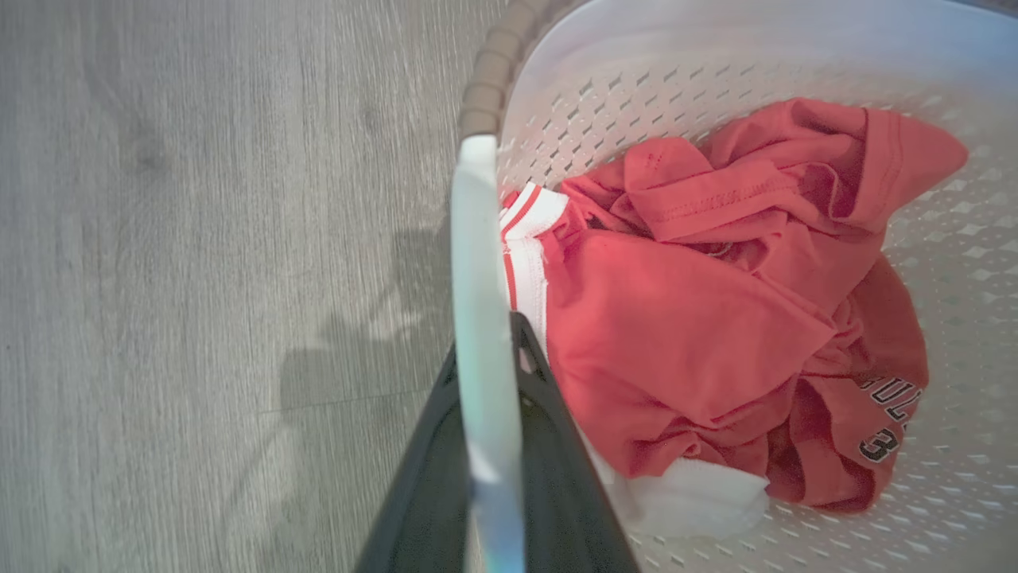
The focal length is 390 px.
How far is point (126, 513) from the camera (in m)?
0.22
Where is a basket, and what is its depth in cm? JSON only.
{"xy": [652, 68], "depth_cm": 15.2}
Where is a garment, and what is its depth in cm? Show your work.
Location: (705, 283)
Opposite edges: (692, 458), (746, 118)
Span in the image = sqrt((746 - 692)^2 + (458 - 118)^2) = 344 px
Physical span: about 16.5 cm
Depth = focal length * physical span / span in the image = 390 * 16.5 / 344 = 18.7 cm
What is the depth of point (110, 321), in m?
0.23
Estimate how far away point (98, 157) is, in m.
0.23
